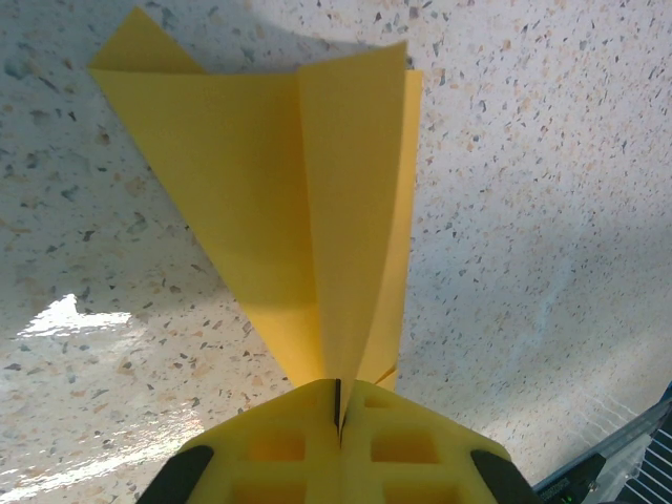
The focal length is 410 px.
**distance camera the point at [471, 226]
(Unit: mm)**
158 mm

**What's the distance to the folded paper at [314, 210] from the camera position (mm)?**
106 mm

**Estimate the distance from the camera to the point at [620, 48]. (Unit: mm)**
163 mm

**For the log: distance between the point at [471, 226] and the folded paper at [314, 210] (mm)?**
78 mm

